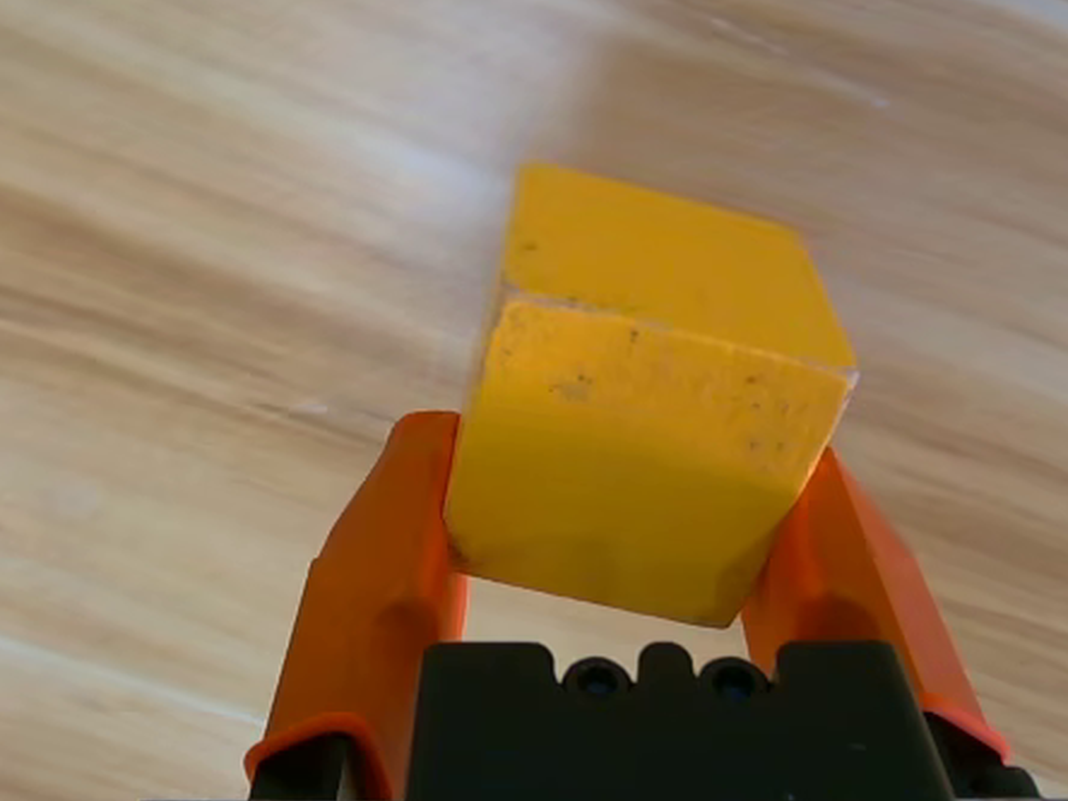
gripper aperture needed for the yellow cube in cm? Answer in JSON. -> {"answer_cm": 4.1}
